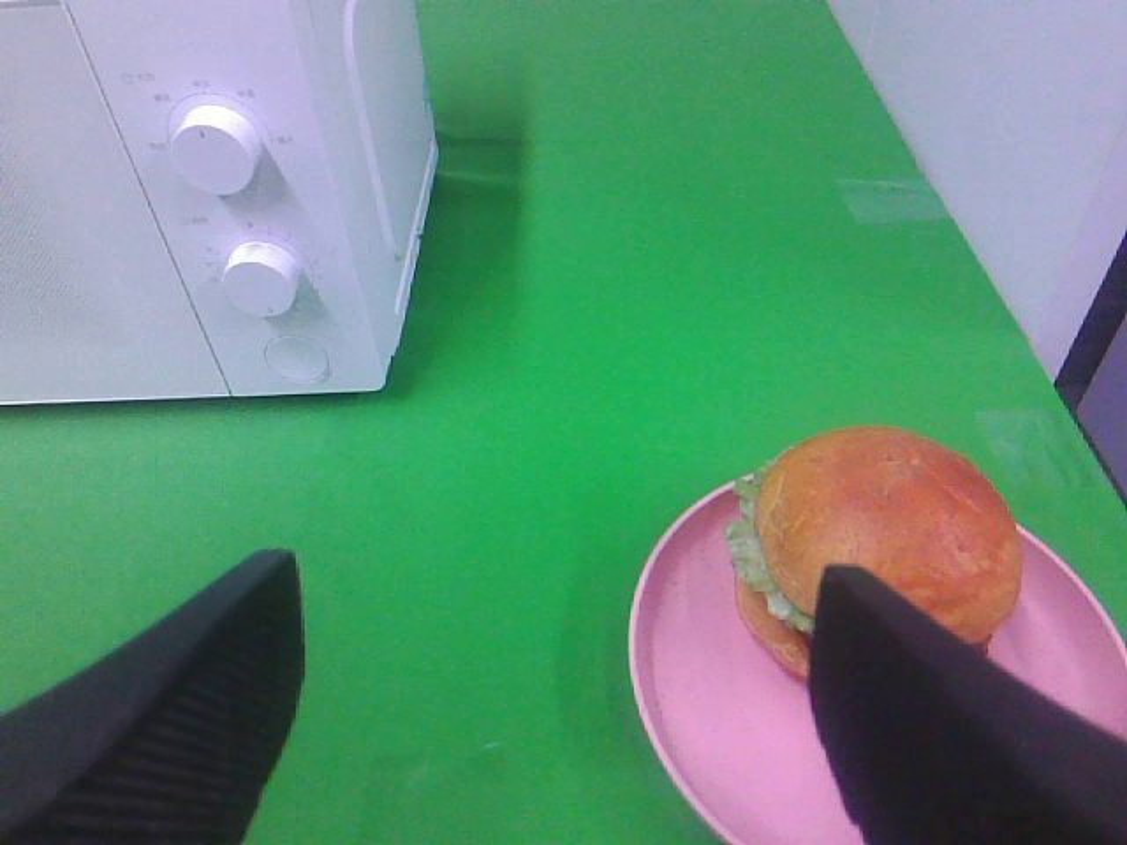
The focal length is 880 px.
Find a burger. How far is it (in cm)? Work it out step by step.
Pixel: (881, 536)
Endpoints: (733, 569), (1013, 518)
Size in the image = sqrt((1013 - 733)^2 + (569 - 518)^2) = 285 px
Actual size ≈ 10.9 cm
Depth = focal length * actual size / size in the image = 880 * 10.9 / 285 = 33.7 cm
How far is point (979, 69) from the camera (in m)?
0.602
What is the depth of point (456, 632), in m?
0.417
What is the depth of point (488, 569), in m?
0.441
